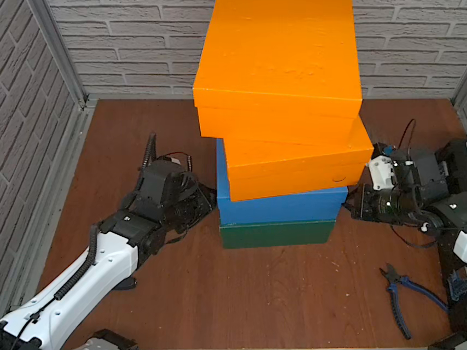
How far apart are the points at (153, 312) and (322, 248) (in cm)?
40.3
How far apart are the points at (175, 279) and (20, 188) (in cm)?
43.9
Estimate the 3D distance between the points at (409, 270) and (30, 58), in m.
1.04
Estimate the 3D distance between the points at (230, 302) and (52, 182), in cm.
60.3
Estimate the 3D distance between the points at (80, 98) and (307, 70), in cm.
88.3
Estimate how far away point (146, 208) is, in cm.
63.8
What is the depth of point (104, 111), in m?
1.21
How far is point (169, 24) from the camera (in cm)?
107.2
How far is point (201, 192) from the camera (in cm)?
73.6
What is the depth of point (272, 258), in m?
0.92
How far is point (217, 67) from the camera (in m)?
0.62
